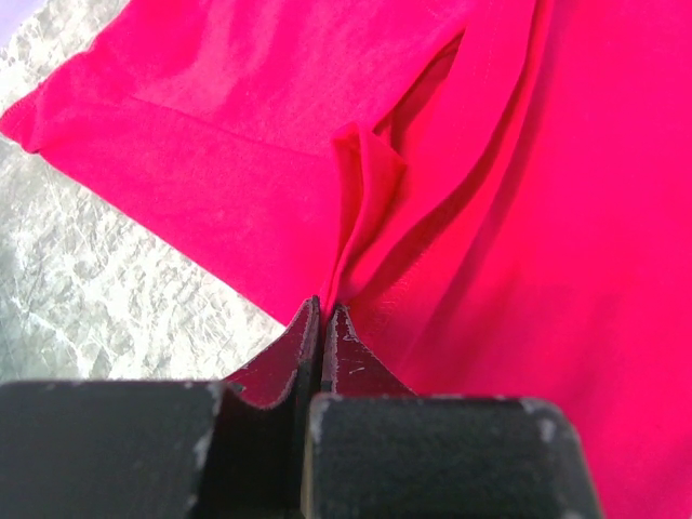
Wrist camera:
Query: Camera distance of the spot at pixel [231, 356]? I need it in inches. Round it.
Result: 9 inches.
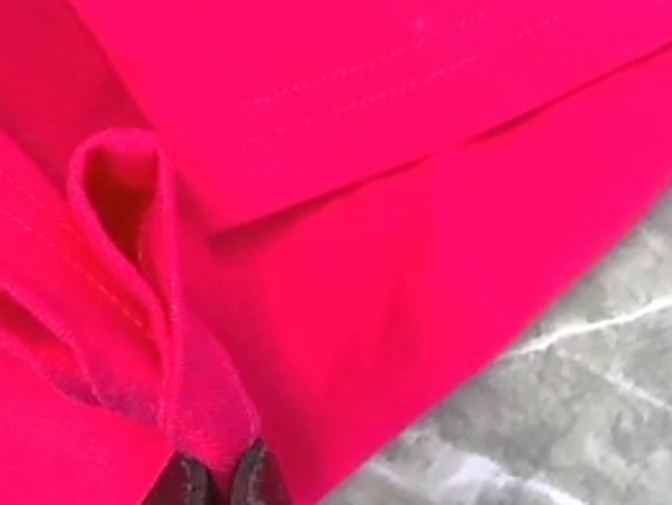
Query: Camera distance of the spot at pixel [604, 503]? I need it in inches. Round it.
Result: 9 inches.
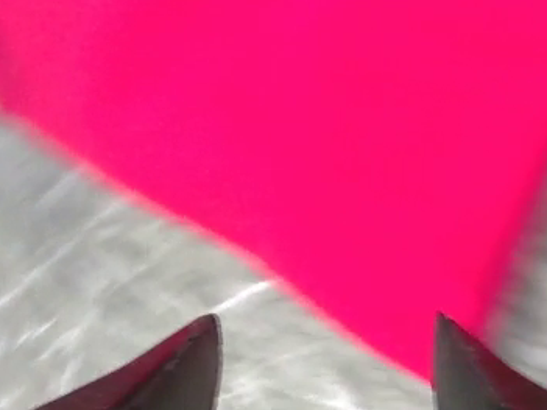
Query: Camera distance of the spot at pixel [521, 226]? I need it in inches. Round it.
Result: 8 inches.
